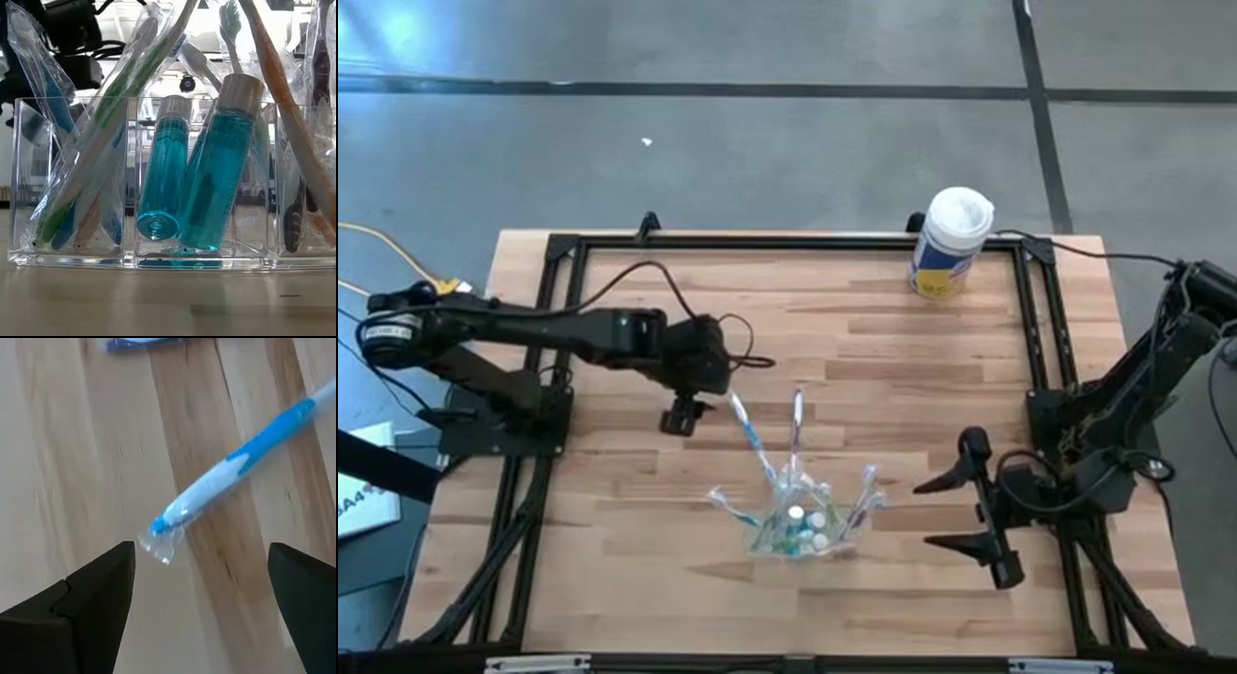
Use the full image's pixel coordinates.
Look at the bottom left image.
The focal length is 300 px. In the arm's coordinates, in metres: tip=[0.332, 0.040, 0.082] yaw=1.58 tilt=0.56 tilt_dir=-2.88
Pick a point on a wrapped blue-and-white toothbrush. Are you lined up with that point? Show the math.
Wrapped blue-and-white toothbrush: at (249, 464)
Spot straight below the gripper: (211, 563)
Error right in the picture: about 0.024 m
Error up in the picture: about 0.056 m
Picture right, in the arm's axes = (cos(yaw), sin(yaw)) = (cos(1.58), sin(1.58)) = (-0.009, 1.000)
Picture up, in the arm's axes = (-sin(yaw), cos(yaw)) = (-1.000, -0.009)
Move = error right * picture right + error up * picture up = 0.024 * (-0.009, 1.000) + 0.056 * (-1.000, -0.009) = (-0.056, 0.023) m
Target = tip + move = (0.332, 0.040) + (-0.056, 0.023) = (0.276, 0.063) m
Length of the move = sqrt((-0.056)^2 + 0.023^2) = 0.061 m
Lined up (within 0.02 m)? 0.061 >= 0.02, so no
